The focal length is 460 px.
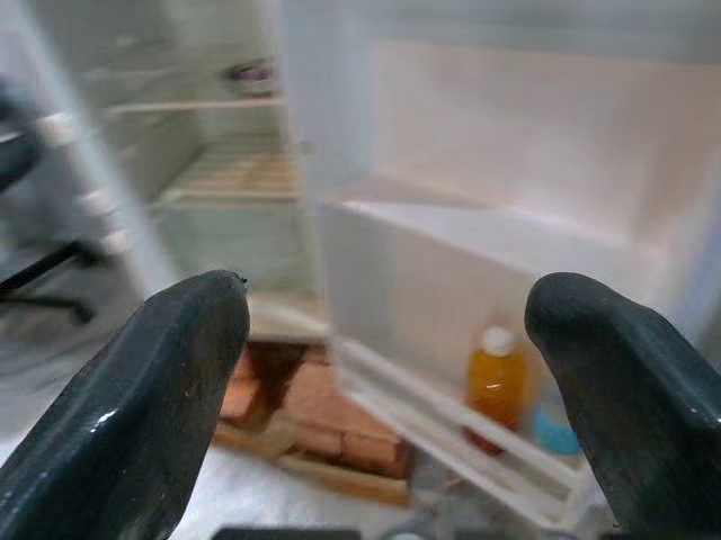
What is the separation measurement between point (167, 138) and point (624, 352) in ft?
3.04

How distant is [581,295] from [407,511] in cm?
85.0

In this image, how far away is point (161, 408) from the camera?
6.3 centimetres

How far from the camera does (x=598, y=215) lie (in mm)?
377

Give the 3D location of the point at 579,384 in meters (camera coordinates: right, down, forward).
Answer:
(0.040, 0.022, 0.086)

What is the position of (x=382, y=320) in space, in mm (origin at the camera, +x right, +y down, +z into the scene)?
(25, 70, 634)

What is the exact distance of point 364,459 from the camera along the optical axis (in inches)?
32.69

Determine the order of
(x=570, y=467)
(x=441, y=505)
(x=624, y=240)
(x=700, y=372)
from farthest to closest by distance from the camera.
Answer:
1. (x=441, y=505)
2. (x=570, y=467)
3. (x=624, y=240)
4. (x=700, y=372)

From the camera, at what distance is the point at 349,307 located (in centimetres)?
59.9

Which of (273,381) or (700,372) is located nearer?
(700,372)

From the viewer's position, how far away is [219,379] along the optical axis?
8.7 centimetres

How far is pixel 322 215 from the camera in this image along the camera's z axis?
0.51 m

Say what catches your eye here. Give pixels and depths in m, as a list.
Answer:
- orange bottle [497, 376]: 0.497 m
- lowest door shelf [451, 433]: 0.565 m

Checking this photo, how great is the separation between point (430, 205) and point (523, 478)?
1.062ft

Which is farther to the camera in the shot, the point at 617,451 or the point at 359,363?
the point at 359,363

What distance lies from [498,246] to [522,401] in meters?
0.22

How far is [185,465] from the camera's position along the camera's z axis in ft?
0.24

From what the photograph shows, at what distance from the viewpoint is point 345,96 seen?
457 mm
